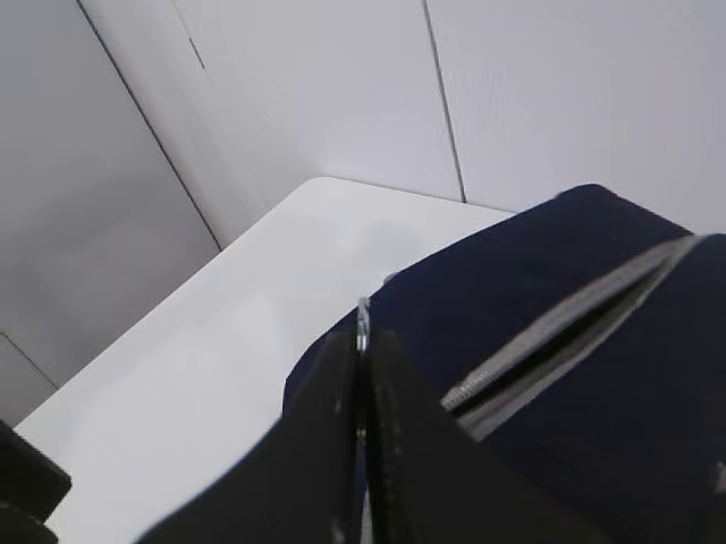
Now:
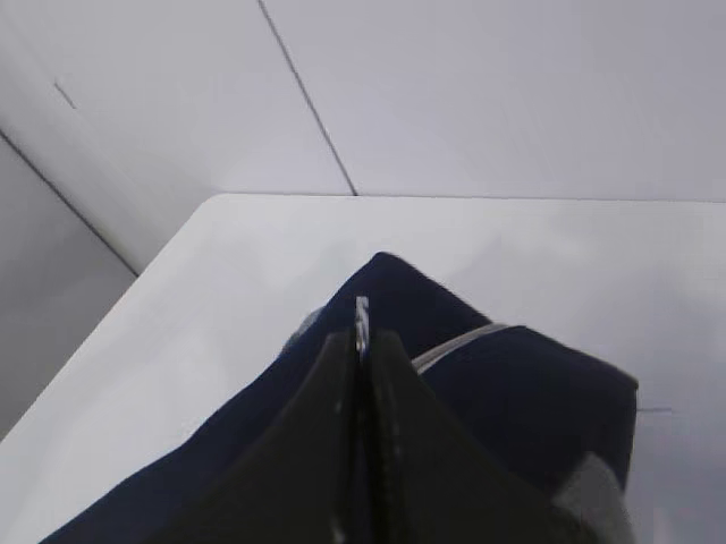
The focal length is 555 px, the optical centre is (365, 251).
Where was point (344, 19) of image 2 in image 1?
[506, 24]
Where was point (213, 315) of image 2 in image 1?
[306, 290]
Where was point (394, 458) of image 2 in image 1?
on the gripper
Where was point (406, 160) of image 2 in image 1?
[528, 175]
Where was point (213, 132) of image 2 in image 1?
[335, 115]
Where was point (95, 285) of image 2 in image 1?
[176, 242]
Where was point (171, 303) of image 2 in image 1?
[265, 270]
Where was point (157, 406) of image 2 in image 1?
[241, 364]
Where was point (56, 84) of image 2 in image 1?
[192, 44]
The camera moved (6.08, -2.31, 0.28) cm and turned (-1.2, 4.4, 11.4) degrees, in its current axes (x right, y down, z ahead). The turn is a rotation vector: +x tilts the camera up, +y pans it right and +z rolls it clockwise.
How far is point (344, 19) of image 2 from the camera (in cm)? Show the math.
Match in image 1: (506, 24)
Lens distortion: small
Without the rotation = (506, 24) rotated by (1.2, -4.4, -11.4) degrees = (415, -6)
Parallax in x = 415 − 344 = 71 px
Pixels from centre = 415 − 365 = 50 px
Depth = (focal length × move right − pixels from centre × move ahead) ÷ parallax = (555 × 6.08 − 50 × 0.28) ÷ 71 = (3374.4 − 14) ÷ 71 = 3360.4 ÷ 71 = 47.3 cm
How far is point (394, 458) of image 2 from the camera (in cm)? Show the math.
Match in image 1: it moves with the camera, so can't triangulate
Estimated depth ≈ 7.3 cm
